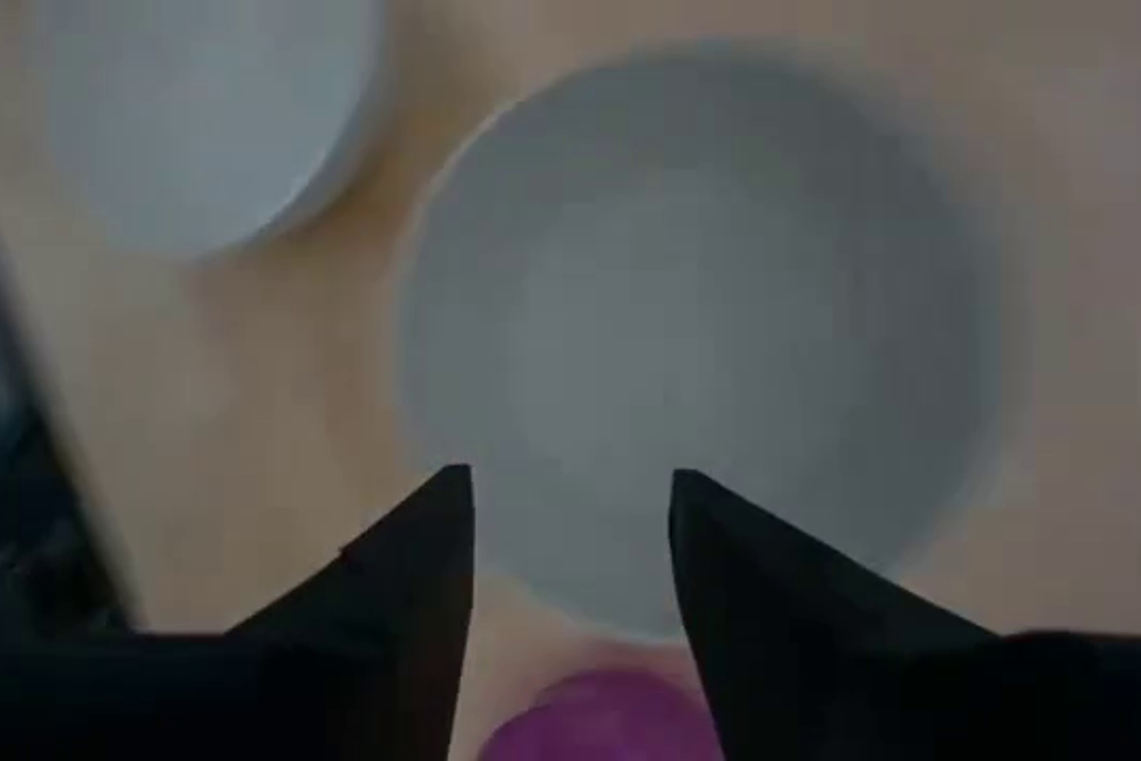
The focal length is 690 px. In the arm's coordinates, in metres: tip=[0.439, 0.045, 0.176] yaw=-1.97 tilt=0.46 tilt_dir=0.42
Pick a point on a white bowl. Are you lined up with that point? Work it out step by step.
White bowl: pixel (214, 96)
Spot straight below the gripper: (672, 411)
Offset right in the picture ≈ -0.200 m
Offset up in the picture ≈ 0.138 m
Picture right, in the arm's axes = (cos(yaw), sin(yaw)) = (cos(-1.97), sin(-1.97)) = (-0.389, -0.921)
Picture up, in the arm's axes = (-sin(yaw), cos(yaw)) = (0.921, -0.389)
Move = offset right × picture right + offset up × picture up = -0.200 × (-0.389, -0.921) + 0.138 × (0.921, -0.389) = (0.205, 0.131) m
New position = tip + move = (0.439, 0.045) + (0.205, 0.131) = (0.644, 0.176) m
Distance to move = √(0.205² + 0.131²) = 0.243 m
Lined up (within 0.02 m)? 0.243 ≥ 0.02, so no
